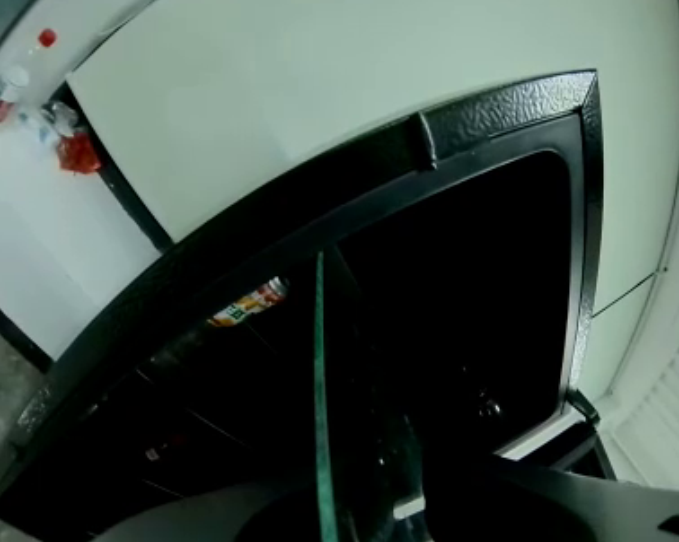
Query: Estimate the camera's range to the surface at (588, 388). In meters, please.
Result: 1.193 meters.
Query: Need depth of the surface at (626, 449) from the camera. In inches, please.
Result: 65.6 inches.
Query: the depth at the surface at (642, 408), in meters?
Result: 1.338 meters.
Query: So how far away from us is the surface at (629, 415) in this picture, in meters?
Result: 1.437 meters.
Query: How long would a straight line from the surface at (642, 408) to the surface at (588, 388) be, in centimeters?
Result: 129.3 centimeters.
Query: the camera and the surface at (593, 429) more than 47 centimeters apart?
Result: Nope.
